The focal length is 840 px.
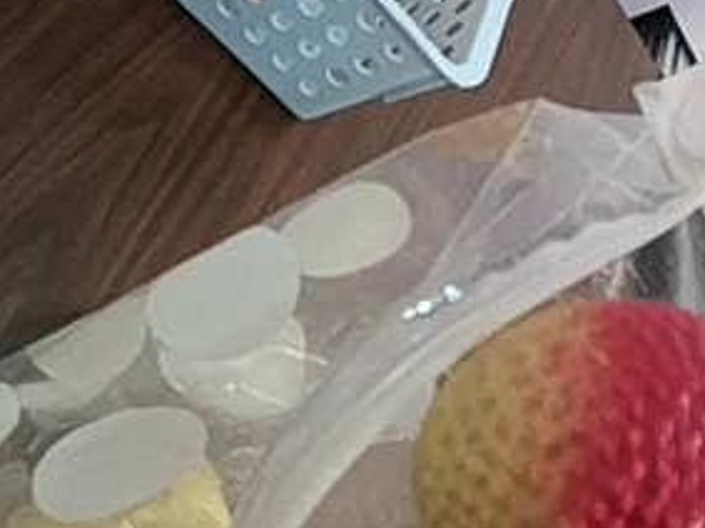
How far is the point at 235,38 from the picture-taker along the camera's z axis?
30.5 cm

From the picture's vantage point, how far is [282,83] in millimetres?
319

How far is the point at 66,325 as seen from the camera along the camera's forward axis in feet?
0.825

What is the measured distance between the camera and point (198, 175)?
29.8cm

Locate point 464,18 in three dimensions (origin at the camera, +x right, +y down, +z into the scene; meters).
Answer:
(0.044, -0.092, 0.308)

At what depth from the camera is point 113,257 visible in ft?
0.879

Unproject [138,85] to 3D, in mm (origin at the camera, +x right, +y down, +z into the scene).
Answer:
(-75, -63, 286)

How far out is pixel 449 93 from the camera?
41.8 centimetres

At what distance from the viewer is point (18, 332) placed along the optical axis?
239 mm

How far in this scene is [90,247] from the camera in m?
0.263

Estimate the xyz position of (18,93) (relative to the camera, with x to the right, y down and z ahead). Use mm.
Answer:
(-107, -55, 251)

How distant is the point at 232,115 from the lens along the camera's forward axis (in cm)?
31.5

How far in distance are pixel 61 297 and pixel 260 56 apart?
0.120 meters
